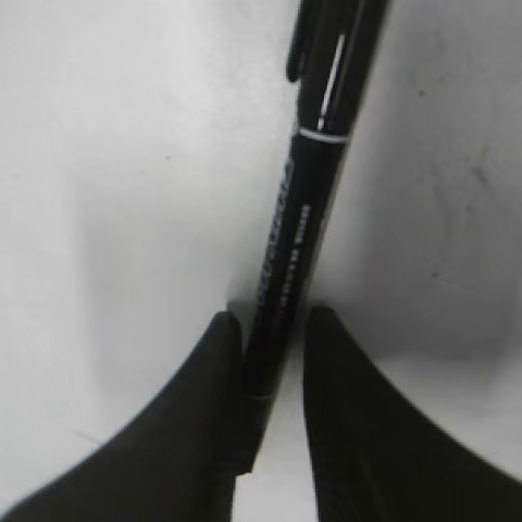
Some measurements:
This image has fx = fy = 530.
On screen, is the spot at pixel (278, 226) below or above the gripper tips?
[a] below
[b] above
b
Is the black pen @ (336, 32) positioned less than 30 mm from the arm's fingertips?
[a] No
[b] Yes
a
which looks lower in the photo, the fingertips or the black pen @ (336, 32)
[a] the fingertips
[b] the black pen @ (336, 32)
a
